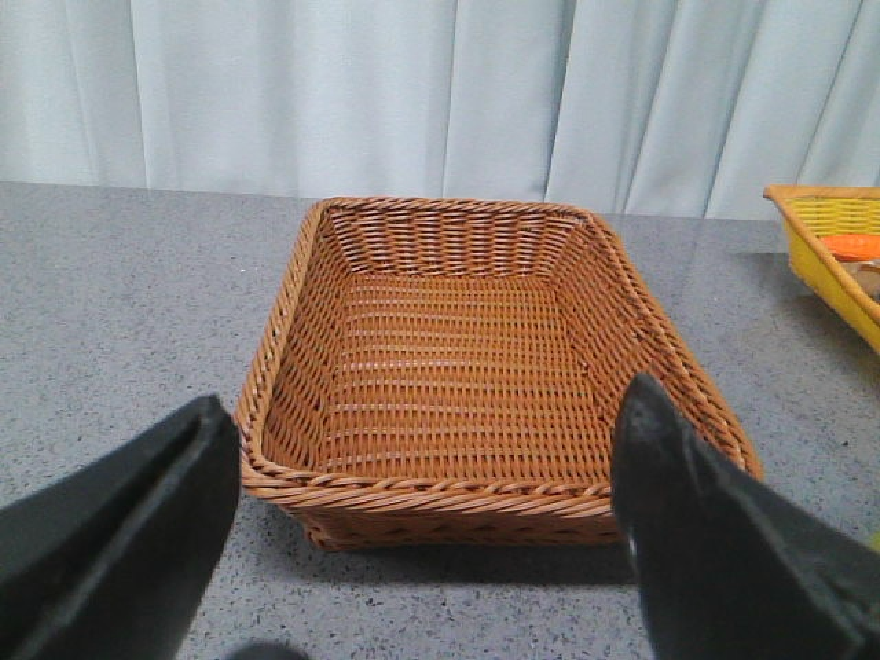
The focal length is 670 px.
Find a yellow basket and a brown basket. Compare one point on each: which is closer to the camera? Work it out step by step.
Yellow basket: pixel (817, 212), depth ~ 62.3 cm
Brown basket: pixel (454, 347), depth ~ 47.9 cm
Compare the depths: 47.9 < 62.3
Closer: brown basket
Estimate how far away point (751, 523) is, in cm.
7.6
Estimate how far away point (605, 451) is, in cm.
39.2
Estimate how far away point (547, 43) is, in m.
0.671
